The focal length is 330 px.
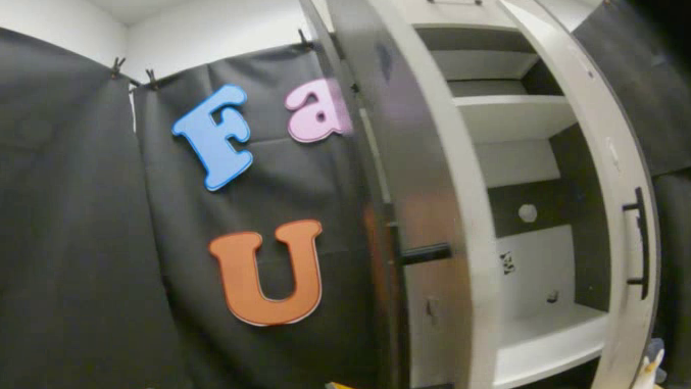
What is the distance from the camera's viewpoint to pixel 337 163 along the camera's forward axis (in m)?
1.00

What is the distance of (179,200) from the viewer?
3.054ft

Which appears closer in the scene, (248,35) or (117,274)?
(117,274)

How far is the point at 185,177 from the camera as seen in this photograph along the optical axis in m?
0.96

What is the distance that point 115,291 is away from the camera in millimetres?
652

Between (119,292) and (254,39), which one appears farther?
(254,39)

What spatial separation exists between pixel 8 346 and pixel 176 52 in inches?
59.41

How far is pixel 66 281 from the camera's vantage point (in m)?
0.51

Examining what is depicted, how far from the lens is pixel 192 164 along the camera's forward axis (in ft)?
3.22

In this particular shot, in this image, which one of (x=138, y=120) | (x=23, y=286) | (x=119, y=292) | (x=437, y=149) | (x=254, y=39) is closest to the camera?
(x=437, y=149)

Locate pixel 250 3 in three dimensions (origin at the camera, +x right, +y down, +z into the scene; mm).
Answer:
(-361, -1124, 1354)

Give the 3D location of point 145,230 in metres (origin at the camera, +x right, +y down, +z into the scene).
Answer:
(-0.602, 0.110, 0.850)

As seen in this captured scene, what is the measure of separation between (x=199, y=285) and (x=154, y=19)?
1663 mm

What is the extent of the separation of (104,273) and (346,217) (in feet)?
2.30

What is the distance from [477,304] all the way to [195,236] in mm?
946

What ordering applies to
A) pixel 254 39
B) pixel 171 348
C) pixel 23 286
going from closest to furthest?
pixel 23 286, pixel 171 348, pixel 254 39

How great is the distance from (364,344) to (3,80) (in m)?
1.28

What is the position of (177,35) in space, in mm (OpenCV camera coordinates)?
(-743, -967, 1323)

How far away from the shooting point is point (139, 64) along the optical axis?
4.198ft

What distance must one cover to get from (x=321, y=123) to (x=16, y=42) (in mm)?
938

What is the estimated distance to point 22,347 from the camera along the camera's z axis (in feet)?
1.08

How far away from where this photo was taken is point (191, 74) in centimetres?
103.6

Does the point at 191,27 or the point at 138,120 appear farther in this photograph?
the point at 191,27
